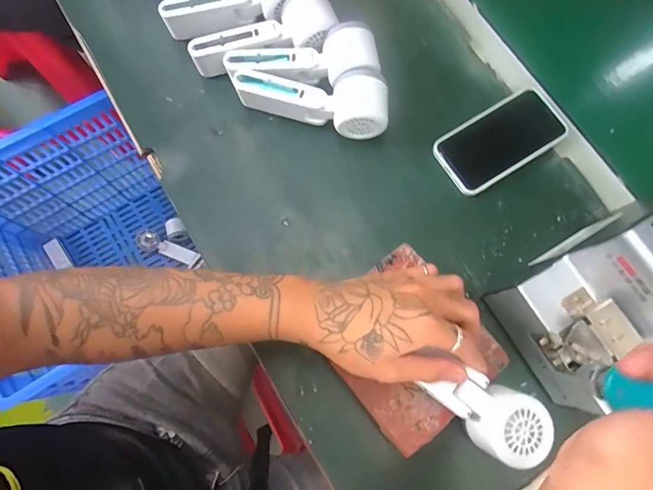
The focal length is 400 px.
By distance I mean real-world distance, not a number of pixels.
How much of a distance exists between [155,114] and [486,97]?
392 millimetres

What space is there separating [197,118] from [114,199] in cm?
81.0

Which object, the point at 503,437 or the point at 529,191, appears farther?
the point at 529,191

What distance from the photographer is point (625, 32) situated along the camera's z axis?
897 mm

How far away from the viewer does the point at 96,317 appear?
0.303 meters

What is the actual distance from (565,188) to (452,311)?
9.66 inches

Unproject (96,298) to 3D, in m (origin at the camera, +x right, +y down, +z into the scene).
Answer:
(-0.174, 0.041, 0.306)

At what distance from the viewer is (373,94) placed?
0.416m

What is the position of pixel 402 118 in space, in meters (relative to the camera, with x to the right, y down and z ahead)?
(0.088, -0.146, 0.466)

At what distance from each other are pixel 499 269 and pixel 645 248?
15.4 cm

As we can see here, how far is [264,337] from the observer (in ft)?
1.048

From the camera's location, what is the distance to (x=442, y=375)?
324 mm

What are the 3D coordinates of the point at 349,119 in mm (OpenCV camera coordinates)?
(24, -130, 421)

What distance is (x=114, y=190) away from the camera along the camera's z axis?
3.643 feet

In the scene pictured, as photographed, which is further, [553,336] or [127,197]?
[127,197]

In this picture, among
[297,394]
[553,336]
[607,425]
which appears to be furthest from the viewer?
[297,394]

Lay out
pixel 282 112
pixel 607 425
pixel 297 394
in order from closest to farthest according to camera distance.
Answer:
pixel 607 425
pixel 297 394
pixel 282 112

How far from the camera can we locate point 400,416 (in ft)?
1.163

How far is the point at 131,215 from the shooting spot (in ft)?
4.023

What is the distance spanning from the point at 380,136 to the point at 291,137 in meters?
0.101

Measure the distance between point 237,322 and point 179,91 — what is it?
1.011 feet

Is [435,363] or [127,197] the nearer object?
[435,363]

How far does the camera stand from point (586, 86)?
39.98 inches
